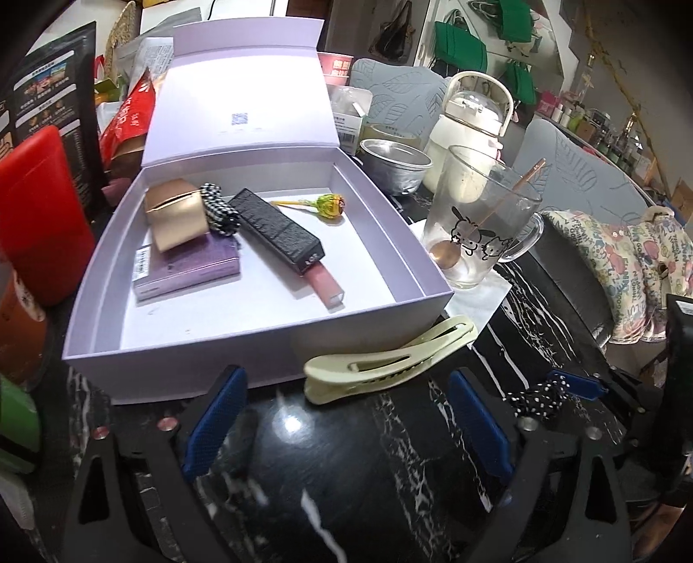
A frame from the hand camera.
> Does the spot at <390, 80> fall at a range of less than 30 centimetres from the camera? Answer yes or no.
No
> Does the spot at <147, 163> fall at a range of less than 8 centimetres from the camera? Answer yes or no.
No
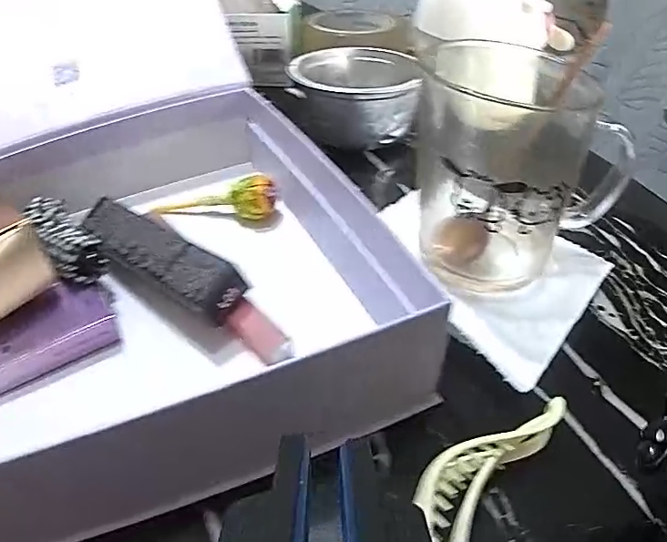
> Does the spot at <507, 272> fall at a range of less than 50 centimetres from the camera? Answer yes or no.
Yes
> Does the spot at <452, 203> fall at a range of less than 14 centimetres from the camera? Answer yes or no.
No
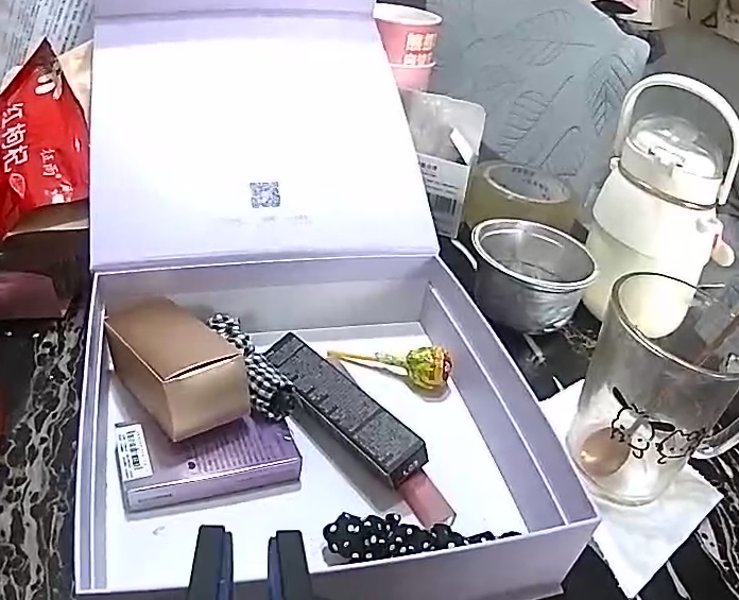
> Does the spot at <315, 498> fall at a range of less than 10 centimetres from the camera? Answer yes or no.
No
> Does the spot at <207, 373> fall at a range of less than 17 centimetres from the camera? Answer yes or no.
No
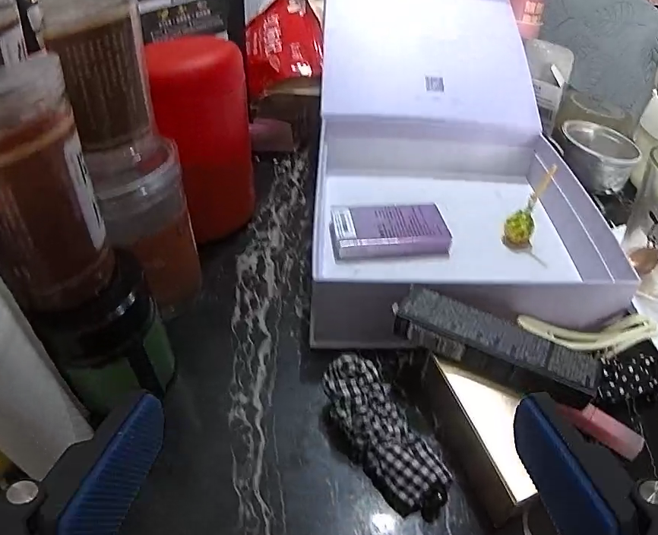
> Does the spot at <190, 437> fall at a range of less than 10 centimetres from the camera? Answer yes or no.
No
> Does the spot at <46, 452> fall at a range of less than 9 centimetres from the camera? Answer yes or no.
No
